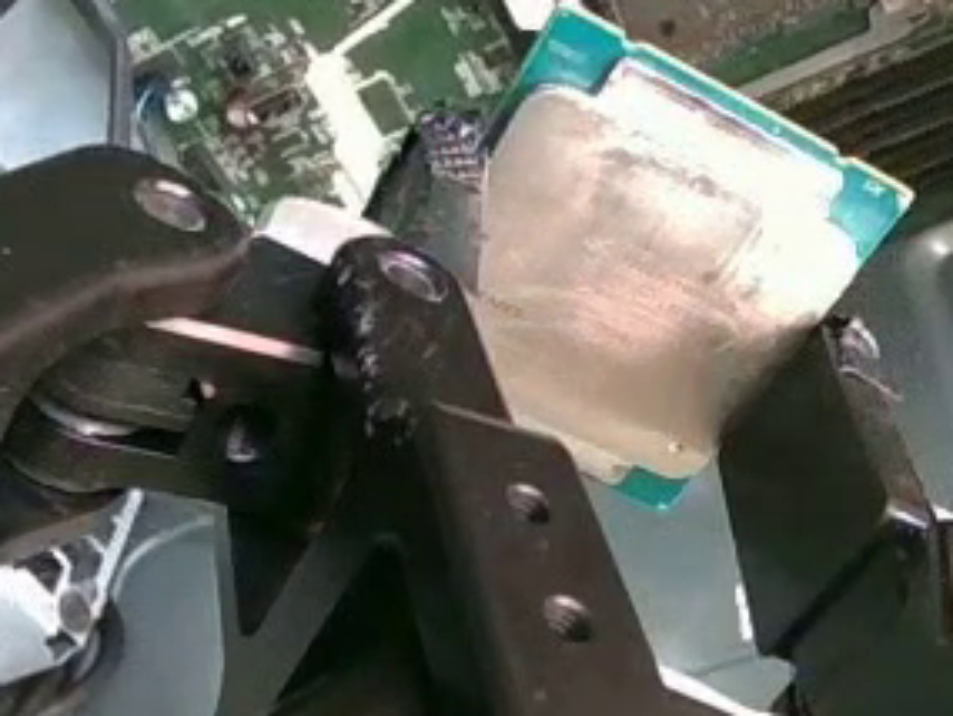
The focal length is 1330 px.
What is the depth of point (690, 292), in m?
0.15
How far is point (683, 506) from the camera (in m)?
0.31
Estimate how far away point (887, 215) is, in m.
0.14
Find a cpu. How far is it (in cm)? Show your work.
Location: (653, 265)
Edges: (483, 182), (784, 348)
Size in the image = √((784 - 483)² + (348 - 182)²) = 344 px
Actual size ≈ 3.9 cm
Distance from the camera = focal length × actual size / size in the image = 1330 × 3.9 / 344 = 15.1 cm
